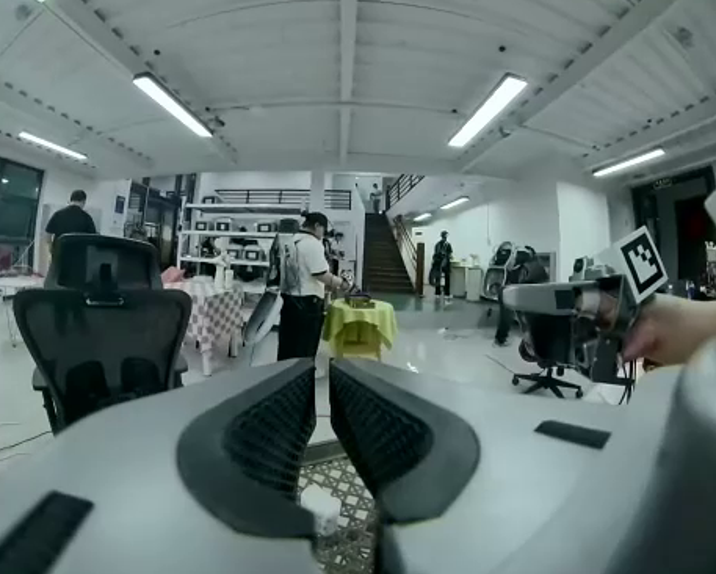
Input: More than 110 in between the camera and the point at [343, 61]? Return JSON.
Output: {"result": false}
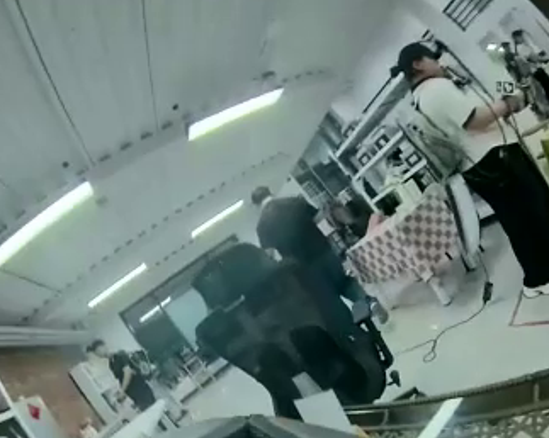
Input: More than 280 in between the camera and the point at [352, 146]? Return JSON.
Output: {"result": false}
